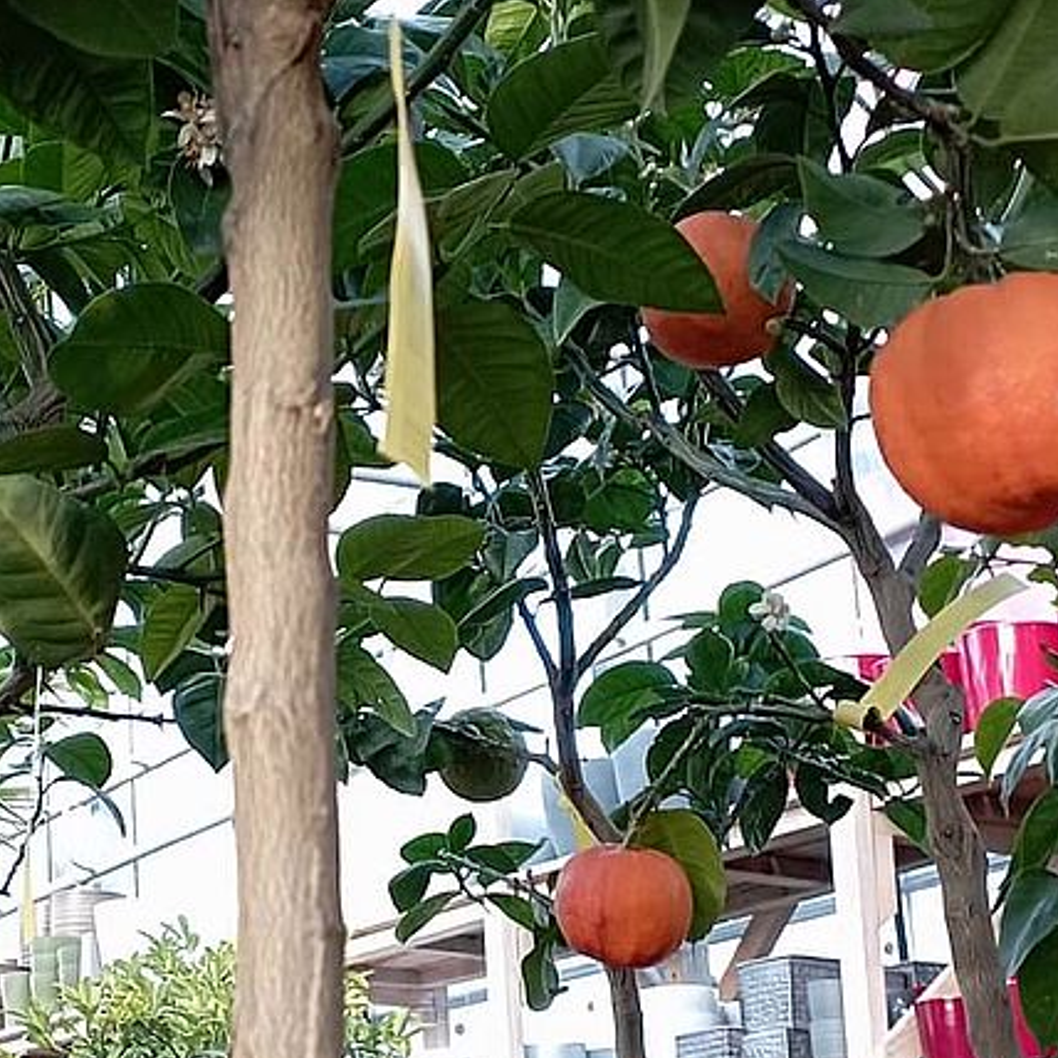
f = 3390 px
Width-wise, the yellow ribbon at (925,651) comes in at 1.3 cm.
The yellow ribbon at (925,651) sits 128.7 cm from the camera.
